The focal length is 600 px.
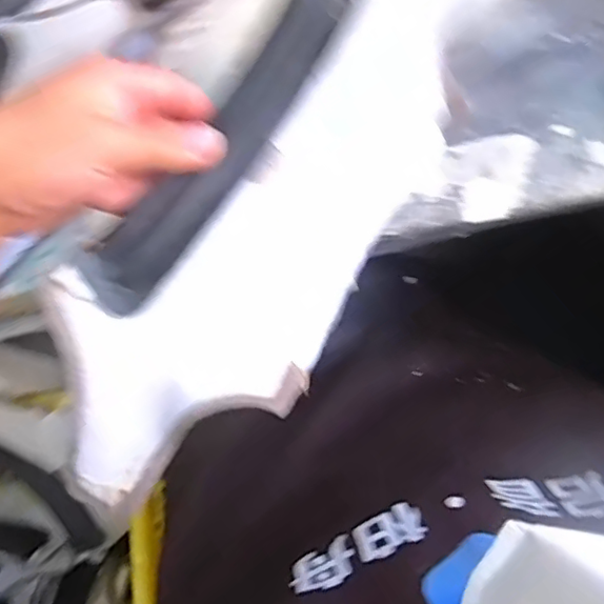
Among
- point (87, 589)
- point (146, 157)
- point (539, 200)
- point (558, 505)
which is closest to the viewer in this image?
point (146, 157)

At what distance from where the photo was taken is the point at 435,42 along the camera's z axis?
35.1cm

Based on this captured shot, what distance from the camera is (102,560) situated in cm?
91.1

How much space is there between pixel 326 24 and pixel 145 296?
181 millimetres

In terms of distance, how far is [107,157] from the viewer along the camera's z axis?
0.999ft

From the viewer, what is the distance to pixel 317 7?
323 mm

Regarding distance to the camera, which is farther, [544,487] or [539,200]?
[539,200]

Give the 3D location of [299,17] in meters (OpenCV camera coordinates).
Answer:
(-0.001, -0.163, 0.324)

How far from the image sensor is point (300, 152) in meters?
0.347

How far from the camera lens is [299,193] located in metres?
0.352

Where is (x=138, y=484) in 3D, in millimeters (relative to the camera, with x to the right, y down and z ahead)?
(-79, 88, 320)

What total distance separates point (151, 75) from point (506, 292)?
1.114 feet

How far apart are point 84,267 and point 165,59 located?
0.269 m

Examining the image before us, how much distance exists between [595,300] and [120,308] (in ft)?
1.203

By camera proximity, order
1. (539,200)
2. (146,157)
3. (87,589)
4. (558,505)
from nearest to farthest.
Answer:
(146,157), (558,505), (539,200), (87,589)

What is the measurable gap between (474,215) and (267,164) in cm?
17.5

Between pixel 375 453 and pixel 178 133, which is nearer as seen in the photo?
pixel 178 133

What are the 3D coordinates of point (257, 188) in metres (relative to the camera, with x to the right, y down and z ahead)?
(-0.025, -0.066, 0.340)

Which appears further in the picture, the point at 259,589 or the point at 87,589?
the point at 87,589

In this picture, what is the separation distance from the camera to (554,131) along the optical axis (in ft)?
1.439

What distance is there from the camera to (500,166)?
1.441 feet

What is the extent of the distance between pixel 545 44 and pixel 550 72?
0.029 meters

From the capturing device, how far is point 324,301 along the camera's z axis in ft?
1.174
